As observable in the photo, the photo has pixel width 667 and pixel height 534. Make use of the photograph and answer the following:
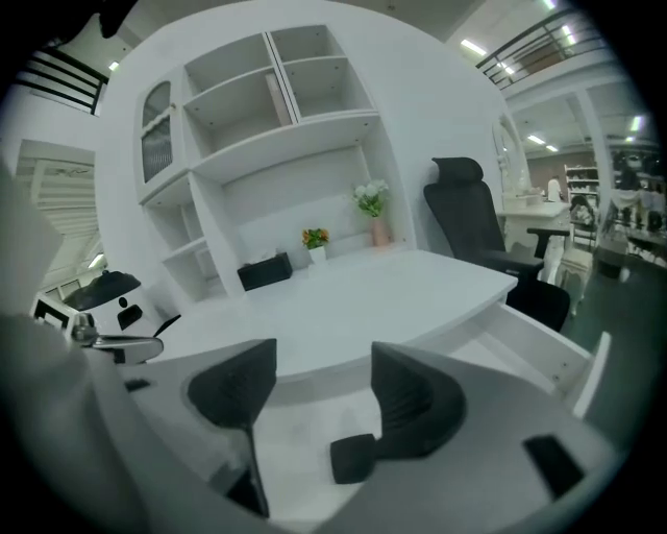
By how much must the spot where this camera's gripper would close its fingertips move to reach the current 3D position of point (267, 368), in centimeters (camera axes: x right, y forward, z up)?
(-2.8, -2.4, -0.8)

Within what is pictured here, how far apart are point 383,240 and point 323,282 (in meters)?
0.351

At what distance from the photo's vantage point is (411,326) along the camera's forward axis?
0.207m

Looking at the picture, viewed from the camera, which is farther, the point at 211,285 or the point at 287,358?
the point at 211,285

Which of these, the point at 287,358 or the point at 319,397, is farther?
the point at 319,397

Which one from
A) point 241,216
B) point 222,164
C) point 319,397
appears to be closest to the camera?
point 319,397

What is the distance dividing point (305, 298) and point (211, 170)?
0.594m

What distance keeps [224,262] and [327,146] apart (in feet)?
2.135

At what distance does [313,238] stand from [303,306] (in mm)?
350

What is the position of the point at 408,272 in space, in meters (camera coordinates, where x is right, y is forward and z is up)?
(0.215, 0.382, -0.014)

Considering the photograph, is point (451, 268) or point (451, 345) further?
point (451, 268)

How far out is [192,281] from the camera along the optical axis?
618mm

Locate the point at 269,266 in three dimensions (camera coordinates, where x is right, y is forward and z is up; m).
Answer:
(-0.225, 0.614, 0.003)

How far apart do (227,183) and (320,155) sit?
46.1cm

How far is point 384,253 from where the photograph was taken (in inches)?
22.93

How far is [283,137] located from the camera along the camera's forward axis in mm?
441

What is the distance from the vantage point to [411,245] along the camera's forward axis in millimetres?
555

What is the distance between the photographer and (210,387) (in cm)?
4.0

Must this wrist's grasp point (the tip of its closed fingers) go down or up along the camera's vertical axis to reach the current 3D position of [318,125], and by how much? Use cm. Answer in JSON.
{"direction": "up", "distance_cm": 52.8}

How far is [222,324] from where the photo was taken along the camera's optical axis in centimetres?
37.3

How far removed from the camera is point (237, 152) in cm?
43.1

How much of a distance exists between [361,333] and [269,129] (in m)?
0.888

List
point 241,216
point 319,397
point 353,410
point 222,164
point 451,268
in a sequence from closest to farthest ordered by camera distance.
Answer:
point 353,410, point 319,397, point 451,268, point 222,164, point 241,216

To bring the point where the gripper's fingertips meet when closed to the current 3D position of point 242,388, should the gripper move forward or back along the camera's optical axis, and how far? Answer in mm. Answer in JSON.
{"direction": "back", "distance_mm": 50}

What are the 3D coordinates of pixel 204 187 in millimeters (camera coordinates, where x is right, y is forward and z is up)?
(-461, 478, 307)

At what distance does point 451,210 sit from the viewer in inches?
25.20

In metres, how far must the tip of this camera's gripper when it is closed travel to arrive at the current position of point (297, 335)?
0.177
